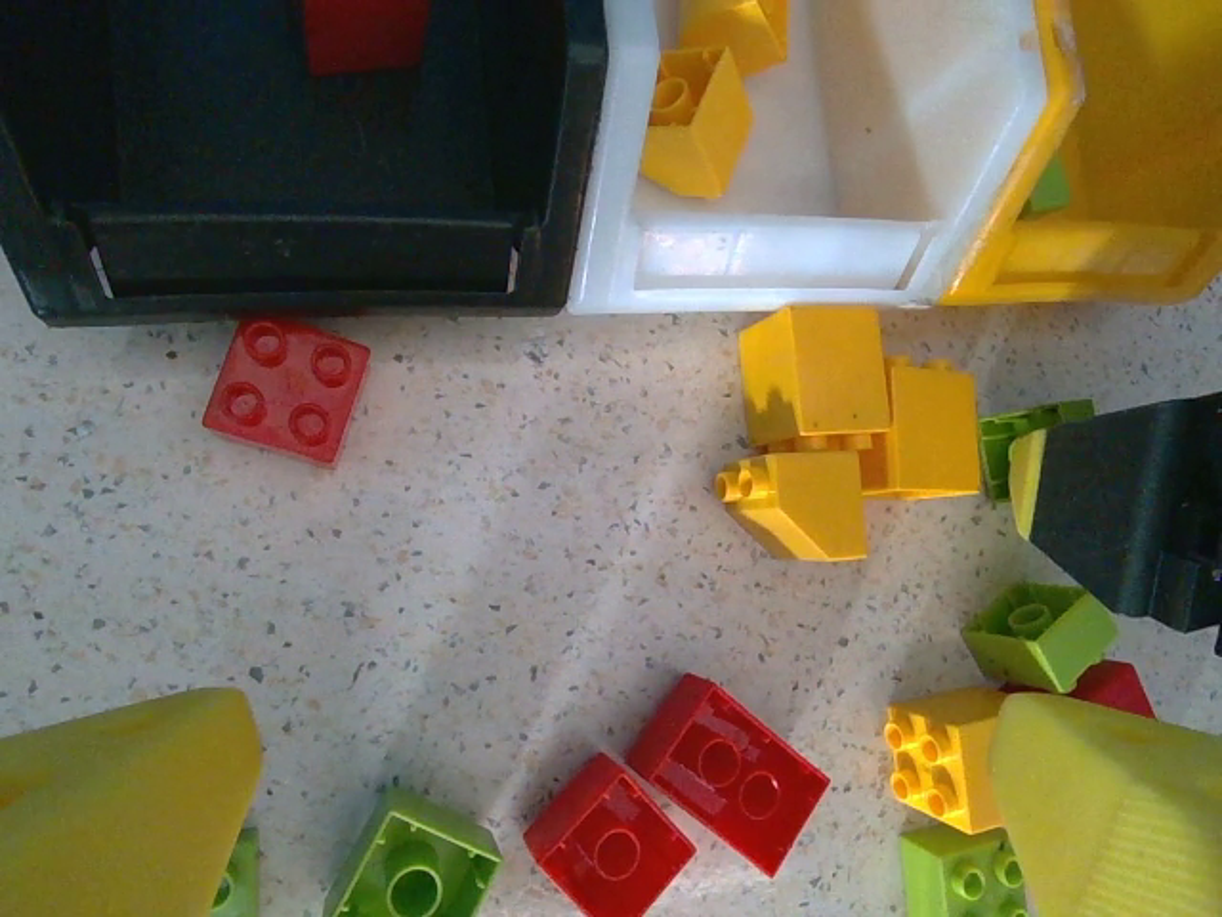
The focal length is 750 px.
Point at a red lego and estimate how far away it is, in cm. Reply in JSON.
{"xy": [363, 29], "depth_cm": 19.5}
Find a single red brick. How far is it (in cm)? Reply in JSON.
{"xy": [287, 390], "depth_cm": 18.3}
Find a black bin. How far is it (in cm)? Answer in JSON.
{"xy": [306, 249], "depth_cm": 16.8}
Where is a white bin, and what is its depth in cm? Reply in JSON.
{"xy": [783, 249], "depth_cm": 20.5}
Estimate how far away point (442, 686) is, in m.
0.204
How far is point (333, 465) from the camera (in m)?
0.199
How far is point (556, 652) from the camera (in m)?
0.215
